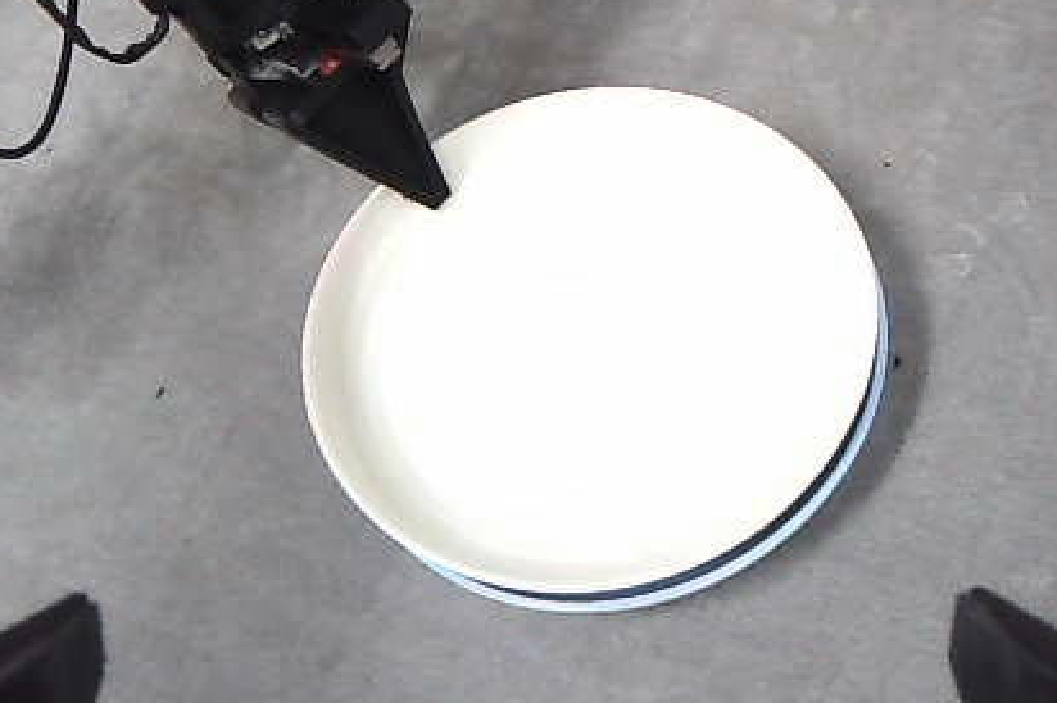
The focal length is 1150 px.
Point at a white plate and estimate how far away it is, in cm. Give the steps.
Position in the image: (583, 373)
Opposite edges: (370, 517), (816, 166)
Size in pixels = √((816 - 370)² + (517 - 166)²) = 568 px
True size ≈ 20.3 cm
Depth = focal length × true size / size in pixels = 1150 × 20.3 / 568 = 41.1 cm
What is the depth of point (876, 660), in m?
0.361
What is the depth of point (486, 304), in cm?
45.4
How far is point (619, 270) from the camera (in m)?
0.451
